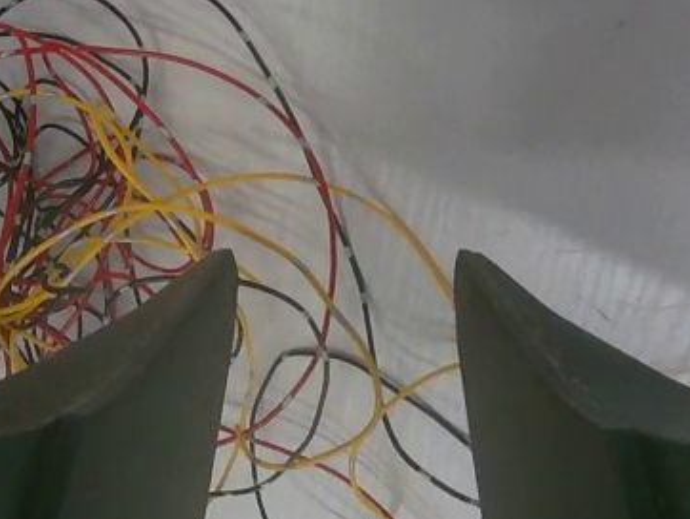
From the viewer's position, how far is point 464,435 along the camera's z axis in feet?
0.676

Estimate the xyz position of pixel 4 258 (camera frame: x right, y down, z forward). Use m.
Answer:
(-0.106, -0.001, 0.231)

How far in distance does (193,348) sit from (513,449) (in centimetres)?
4.7

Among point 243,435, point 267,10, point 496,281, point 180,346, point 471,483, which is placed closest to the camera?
point 180,346

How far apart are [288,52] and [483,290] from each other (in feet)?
0.300

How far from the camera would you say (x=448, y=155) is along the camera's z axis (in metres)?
0.174

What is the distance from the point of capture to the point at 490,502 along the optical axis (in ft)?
0.374

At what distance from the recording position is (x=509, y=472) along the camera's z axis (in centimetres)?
10.1

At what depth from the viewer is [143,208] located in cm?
20.6

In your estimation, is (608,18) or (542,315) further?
(608,18)

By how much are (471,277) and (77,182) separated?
14.4 centimetres

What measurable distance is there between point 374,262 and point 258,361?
5.7 cm

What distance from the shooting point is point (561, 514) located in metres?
0.077

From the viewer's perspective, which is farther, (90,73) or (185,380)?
(90,73)

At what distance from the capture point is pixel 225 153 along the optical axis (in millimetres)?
203

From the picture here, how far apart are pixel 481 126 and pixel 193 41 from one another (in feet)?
0.266

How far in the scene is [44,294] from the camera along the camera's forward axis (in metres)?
0.221

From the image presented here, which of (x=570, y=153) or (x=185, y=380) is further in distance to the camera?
(x=570, y=153)

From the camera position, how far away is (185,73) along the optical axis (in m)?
0.198

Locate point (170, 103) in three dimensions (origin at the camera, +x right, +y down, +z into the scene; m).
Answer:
(-0.049, -0.044, 0.205)

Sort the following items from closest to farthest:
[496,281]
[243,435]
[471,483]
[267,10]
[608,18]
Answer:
[496,281] < [608,18] < [267,10] < [471,483] < [243,435]

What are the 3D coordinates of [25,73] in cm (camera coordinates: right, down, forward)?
(-9.9, -5.8, 22.4)

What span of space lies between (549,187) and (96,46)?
13.1 centimetres
